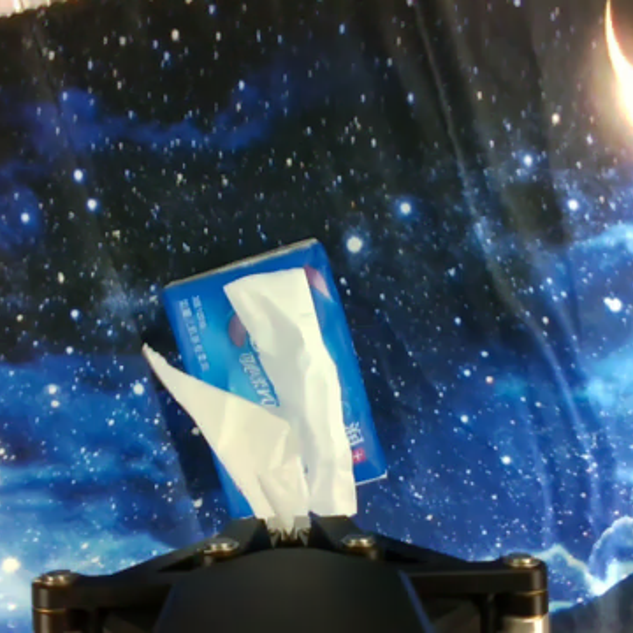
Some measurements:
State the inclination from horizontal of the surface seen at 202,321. 15°
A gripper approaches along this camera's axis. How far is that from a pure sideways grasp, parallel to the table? 82°
